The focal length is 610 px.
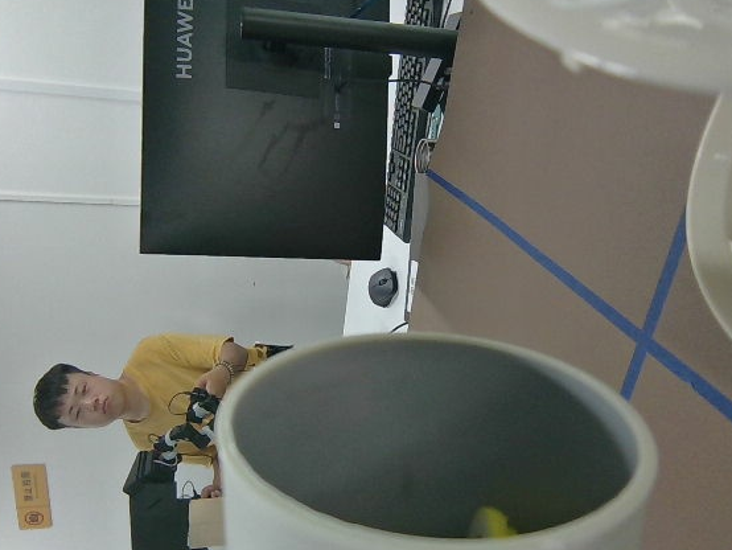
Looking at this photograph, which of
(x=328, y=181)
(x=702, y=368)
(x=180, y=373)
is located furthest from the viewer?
(x=180, y=373)

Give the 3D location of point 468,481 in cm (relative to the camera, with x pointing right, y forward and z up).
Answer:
(2.6, 15.5, -5.3)

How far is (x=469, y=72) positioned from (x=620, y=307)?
1.118ft

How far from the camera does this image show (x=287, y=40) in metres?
0.724

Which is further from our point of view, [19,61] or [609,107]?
[19,61]

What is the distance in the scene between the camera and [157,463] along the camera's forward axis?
159.6 cm

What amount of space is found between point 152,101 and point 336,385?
0.687m

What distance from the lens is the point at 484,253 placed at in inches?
24.30

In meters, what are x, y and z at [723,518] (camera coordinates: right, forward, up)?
(0.198, 0.336, -0.135)

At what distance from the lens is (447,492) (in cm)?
15.5

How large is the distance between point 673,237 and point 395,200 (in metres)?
0.801

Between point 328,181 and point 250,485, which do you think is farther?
point 328,181

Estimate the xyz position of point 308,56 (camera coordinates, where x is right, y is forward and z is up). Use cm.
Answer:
(-7.5, 80.1, 28.5)

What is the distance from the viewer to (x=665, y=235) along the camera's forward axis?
38.4 cm

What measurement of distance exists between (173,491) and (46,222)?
4.729 ft

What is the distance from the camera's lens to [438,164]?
0.736m

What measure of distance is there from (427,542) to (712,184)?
15.2cm

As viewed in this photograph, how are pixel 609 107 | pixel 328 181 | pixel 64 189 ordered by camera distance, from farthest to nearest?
pixel 64 189
pixel 328 181
pixel 609 107

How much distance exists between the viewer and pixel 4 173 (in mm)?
2385

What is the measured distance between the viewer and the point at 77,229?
8.325ft

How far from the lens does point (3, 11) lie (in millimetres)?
2197

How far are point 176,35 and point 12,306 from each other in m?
2.266
